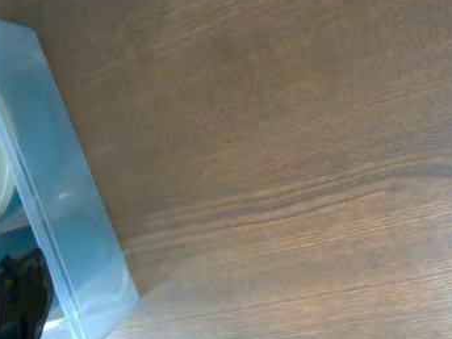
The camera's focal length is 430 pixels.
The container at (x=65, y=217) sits 31 cm from the gripper's fingertips.
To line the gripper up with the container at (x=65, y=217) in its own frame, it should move 16 cm left and 15 cm down.
